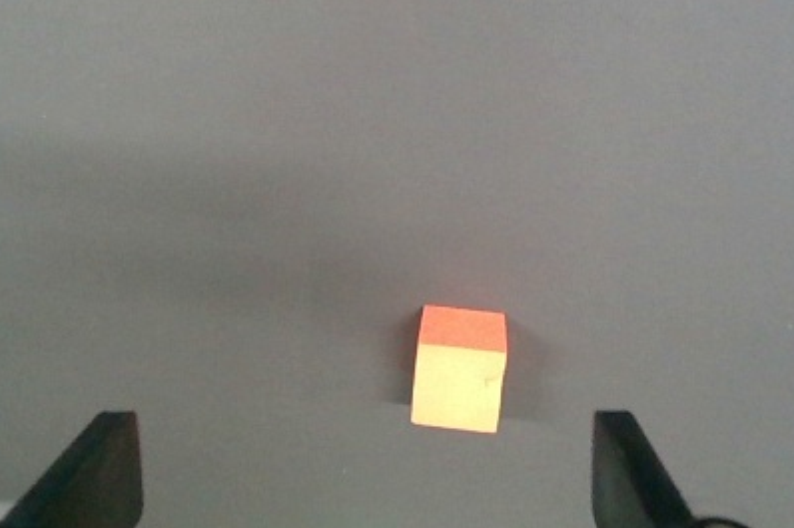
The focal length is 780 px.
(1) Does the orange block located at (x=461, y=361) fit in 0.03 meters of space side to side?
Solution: No.
